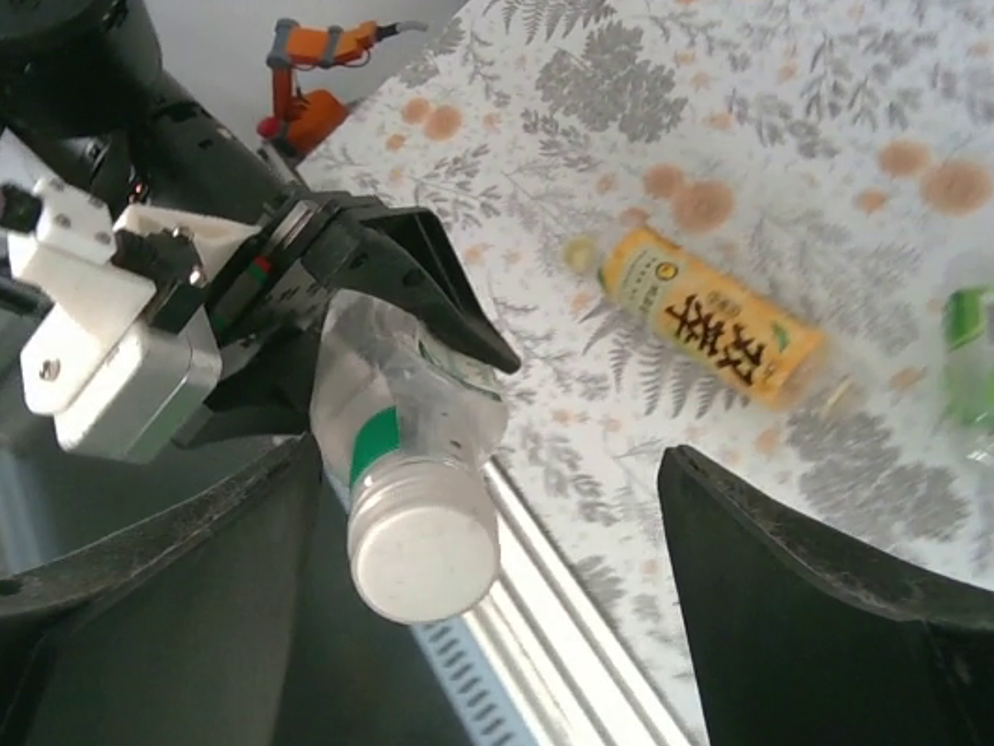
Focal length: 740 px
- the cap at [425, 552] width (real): 0.04 meters.
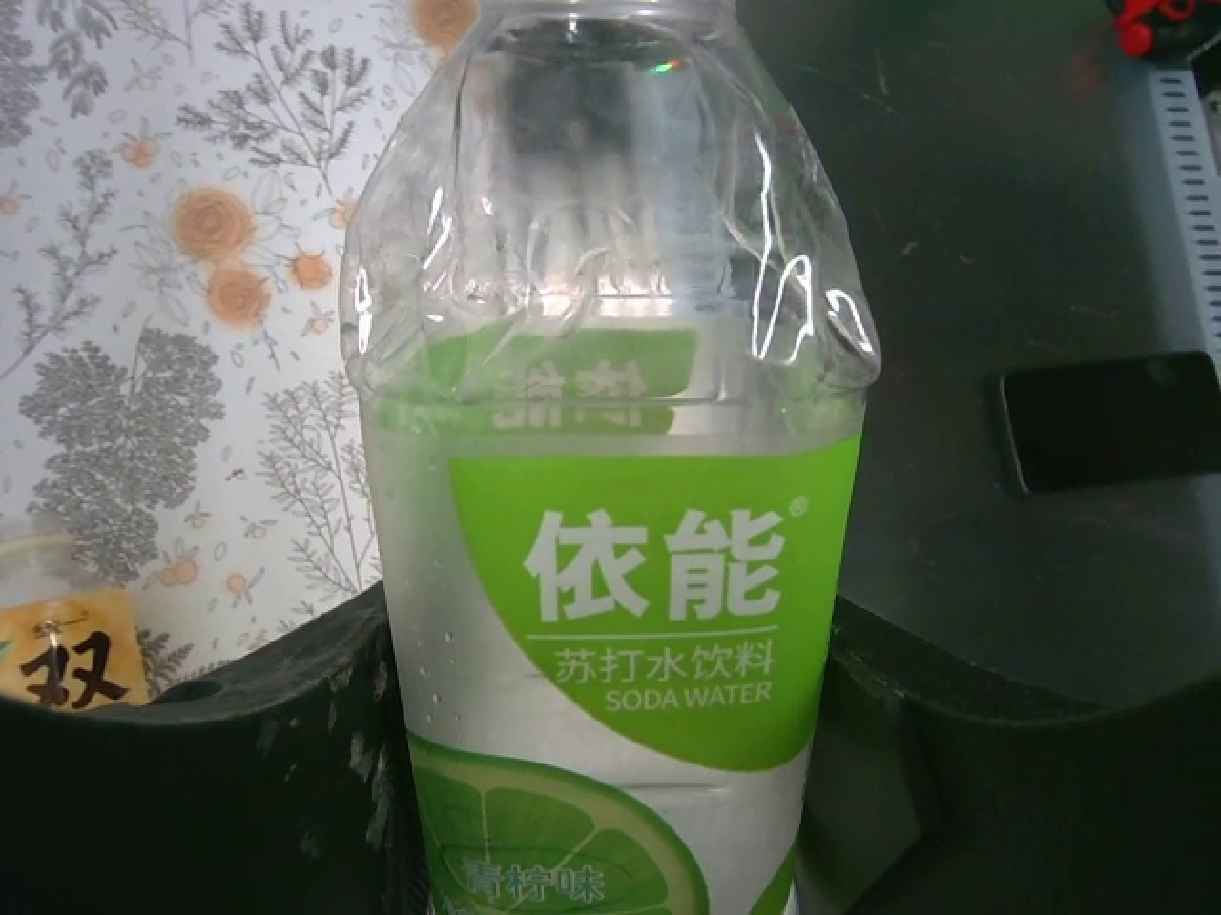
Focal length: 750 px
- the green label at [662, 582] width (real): 0.04 meters.
